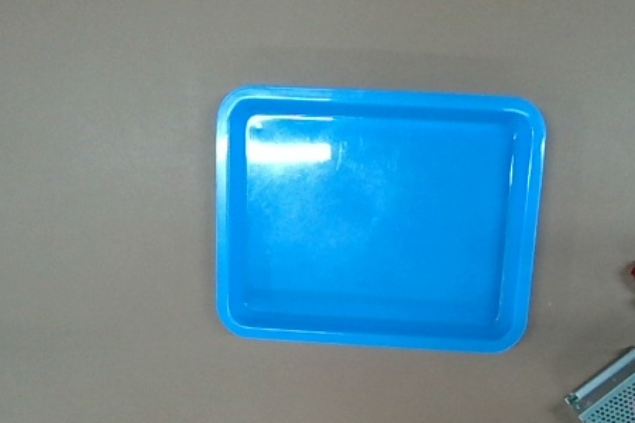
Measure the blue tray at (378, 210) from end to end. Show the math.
Physical span: about 33.1 cm
Edges: (215, 210), (535, 226)
Span in pixels = sqrt((535 - 215)^2 + (226 - 210)^2) = 320 px
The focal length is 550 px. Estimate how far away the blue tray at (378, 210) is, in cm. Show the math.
Distance from the camera = focal length * physical span / span in pixels = 550 * 33.1 / 320 = 56.9 cm
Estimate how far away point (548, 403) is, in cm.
62.5
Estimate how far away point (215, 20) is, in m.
0.56
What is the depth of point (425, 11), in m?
0.55
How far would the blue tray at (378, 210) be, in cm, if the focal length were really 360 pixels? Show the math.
Distance from the camera = focal length * physical span / span in pixels = 360 * 33.1 / 320 = 37.2 cm
